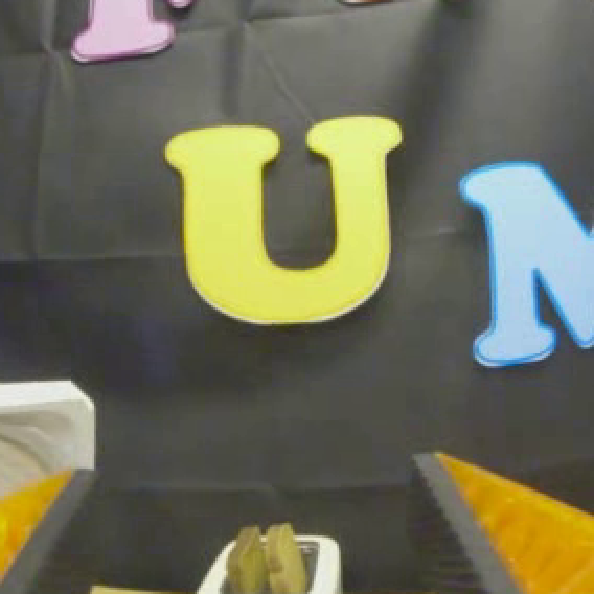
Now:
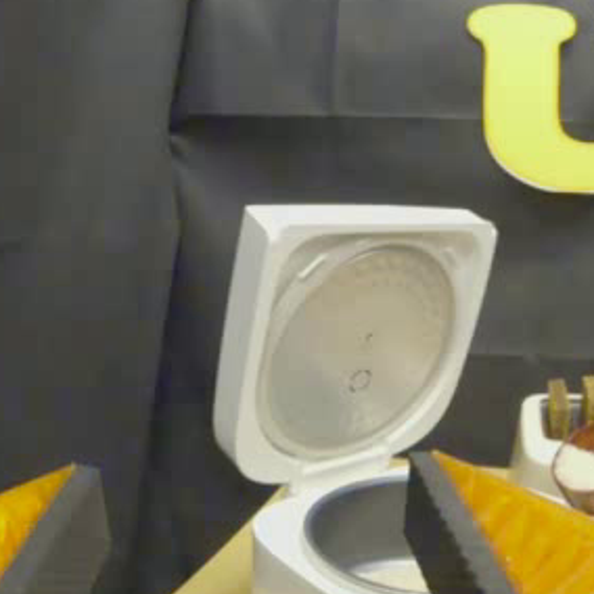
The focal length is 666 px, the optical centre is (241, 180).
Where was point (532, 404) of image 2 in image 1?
[224, 554]
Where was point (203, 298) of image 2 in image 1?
out of view
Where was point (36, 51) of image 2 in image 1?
out of view
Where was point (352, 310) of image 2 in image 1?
out of view
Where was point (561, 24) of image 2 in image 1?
[264, 143]
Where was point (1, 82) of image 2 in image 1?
out of view
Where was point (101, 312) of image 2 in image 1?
out of view
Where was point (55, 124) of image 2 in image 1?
out of view
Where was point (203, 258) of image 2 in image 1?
out of view
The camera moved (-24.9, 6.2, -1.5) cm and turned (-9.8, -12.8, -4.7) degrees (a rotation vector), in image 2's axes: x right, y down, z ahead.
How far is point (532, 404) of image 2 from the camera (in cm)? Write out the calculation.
Same point in image 1: (224, 554)
Lens distortion: too large to triangulate
Depth ~ 72.2 cm
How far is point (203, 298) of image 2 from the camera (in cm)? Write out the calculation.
Same point in image 1: out of view, so can't triangulate
Depth ~ 112.8 cm
